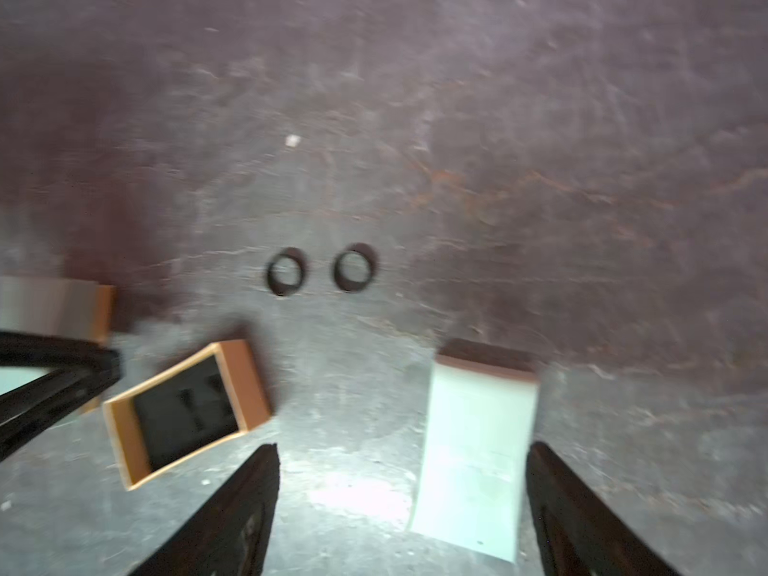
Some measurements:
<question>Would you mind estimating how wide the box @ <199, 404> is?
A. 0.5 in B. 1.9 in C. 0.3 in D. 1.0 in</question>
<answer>B</answer>
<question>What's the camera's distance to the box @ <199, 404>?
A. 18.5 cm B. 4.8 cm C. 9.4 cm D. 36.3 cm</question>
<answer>A</answer>
